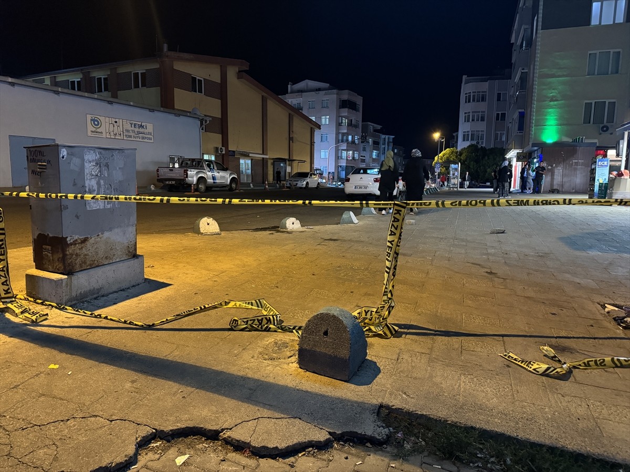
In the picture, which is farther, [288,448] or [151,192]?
[151,192]

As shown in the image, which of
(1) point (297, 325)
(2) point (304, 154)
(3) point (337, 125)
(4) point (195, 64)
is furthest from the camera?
(3) point (337, 125)

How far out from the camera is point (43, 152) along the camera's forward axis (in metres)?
4.32

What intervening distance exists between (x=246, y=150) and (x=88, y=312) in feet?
119

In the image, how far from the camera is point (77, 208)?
14.4 feet

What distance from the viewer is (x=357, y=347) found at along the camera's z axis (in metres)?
3.11

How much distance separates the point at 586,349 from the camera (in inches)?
143

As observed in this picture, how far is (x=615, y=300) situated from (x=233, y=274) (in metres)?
4.80

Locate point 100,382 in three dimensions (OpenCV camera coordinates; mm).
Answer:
(-1523, 1038, 2969)

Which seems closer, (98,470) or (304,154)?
(98,470)

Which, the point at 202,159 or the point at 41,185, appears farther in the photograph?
the point at 202,159

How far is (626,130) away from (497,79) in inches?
1857

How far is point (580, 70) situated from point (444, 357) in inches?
1298

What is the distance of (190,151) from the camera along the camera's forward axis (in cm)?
3106

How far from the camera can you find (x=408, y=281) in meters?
5.65

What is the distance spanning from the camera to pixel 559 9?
94.5ft

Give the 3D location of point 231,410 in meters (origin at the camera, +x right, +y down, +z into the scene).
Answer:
(-0.53, 1.11, 2.65)

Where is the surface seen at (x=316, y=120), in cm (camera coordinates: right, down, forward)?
(23, -2021, 7300)

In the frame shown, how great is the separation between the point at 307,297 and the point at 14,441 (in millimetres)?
3057

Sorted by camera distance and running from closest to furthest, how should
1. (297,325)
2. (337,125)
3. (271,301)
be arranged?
1. (297,325)
2. (271,301)
3. (337,125)

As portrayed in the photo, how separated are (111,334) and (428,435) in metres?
2.84

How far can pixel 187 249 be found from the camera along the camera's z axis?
299 inches

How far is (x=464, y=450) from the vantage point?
7.80ft
